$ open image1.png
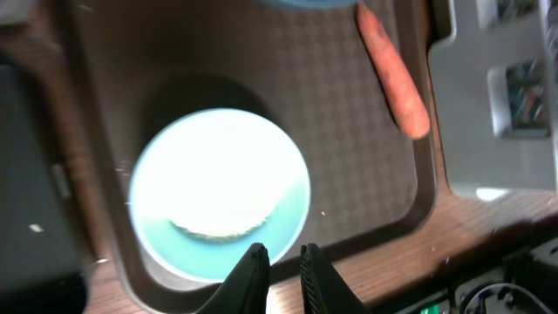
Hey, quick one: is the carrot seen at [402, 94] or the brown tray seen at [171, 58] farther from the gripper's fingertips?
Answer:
The carrot
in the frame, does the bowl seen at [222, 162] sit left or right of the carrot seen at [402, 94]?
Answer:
Left
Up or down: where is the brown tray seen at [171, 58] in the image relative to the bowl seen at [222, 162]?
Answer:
Up
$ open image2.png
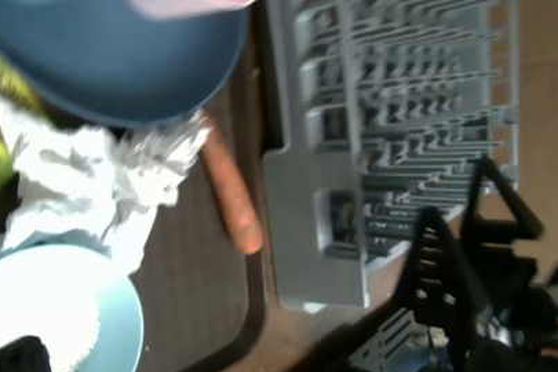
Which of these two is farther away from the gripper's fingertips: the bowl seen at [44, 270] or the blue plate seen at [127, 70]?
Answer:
The blue plate
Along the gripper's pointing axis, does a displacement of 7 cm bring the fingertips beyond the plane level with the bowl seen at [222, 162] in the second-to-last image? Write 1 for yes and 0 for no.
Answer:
0
